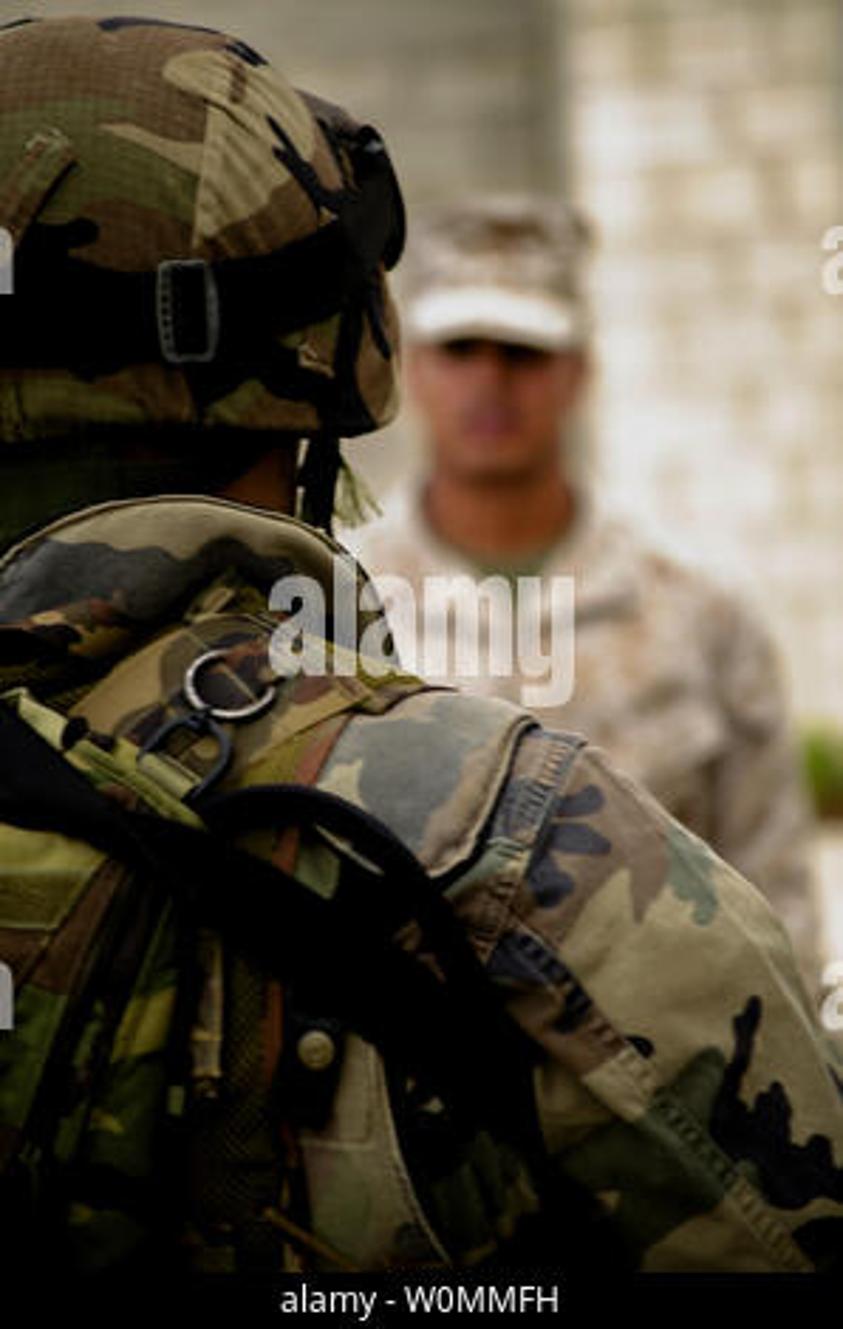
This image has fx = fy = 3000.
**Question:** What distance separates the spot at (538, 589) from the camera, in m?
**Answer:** 2.421 meters

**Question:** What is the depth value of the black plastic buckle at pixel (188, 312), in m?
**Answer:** 1.494 meters

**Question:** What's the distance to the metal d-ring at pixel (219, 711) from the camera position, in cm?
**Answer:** 143.7 centimeters

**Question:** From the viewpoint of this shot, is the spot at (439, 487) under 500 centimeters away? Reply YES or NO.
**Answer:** YES

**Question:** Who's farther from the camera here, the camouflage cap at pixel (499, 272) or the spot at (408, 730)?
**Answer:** the camouflage cap at pixel (499, 272)

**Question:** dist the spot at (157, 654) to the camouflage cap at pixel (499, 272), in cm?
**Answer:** 109.0 centimeters

